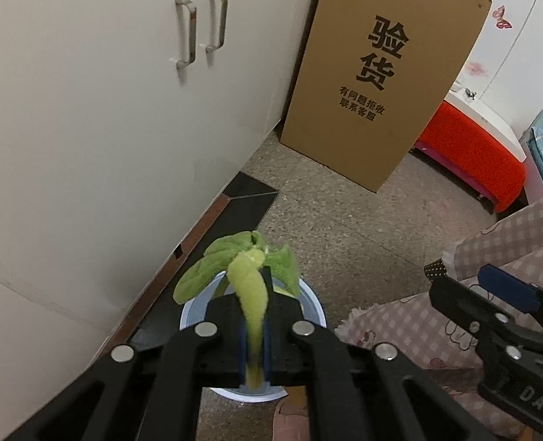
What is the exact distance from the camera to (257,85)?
0.585 m

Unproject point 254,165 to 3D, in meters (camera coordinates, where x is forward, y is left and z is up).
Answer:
(0.931, 0.060, 0.195)

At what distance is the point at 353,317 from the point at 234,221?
459 millimetres

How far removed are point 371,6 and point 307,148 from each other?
0.574m

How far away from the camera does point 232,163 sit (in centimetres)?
73.5

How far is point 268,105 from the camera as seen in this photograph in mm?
733

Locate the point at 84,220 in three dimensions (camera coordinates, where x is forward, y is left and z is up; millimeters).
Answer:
(281, 237, -3)

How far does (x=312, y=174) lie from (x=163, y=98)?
71.6 centimetres

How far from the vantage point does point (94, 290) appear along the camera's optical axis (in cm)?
36.9

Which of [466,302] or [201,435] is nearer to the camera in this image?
[466,302]

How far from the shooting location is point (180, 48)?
27.9 cm

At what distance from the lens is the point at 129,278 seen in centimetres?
47.7

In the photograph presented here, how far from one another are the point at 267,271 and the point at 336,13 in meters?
0.749

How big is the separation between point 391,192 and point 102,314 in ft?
3.416

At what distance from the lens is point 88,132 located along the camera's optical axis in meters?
0.221

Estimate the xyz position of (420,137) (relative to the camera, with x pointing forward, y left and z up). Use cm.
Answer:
(106.9, -70.4, 37.5)

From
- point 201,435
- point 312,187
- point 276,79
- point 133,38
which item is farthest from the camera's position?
point 312,187

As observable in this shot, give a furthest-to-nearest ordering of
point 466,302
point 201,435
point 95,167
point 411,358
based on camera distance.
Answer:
1. point 201,435
2. point 411,358
3. point 95,167
4. point 466,302

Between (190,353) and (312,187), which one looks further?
(312,187)

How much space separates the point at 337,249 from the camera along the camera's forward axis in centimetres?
82.5

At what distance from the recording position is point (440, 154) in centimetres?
108.0

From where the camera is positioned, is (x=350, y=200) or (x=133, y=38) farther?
(x=350, y=200)

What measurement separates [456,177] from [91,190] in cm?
154.0
